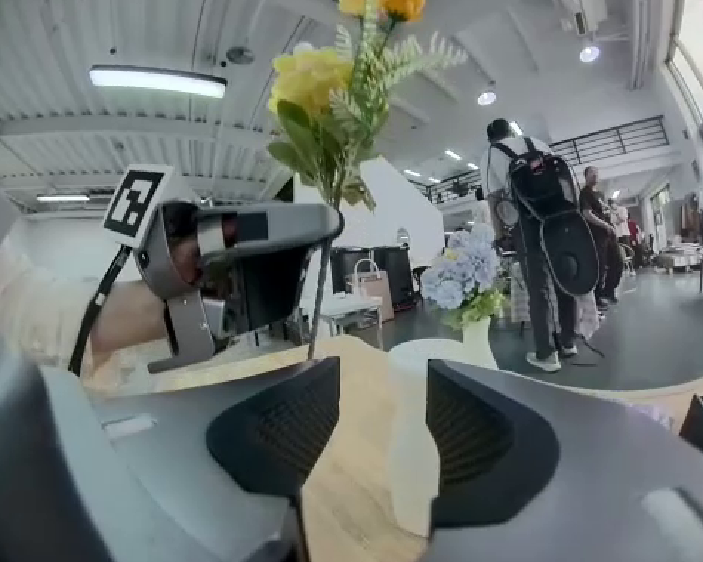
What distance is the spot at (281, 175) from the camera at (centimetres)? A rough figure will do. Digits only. 338
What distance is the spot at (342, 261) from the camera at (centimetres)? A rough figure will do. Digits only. 281
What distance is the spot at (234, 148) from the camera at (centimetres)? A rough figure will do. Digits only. 276
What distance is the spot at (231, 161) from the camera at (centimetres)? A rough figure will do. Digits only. 311
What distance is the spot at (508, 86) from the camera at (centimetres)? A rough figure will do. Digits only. 396
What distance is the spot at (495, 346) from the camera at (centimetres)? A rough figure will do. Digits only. 165
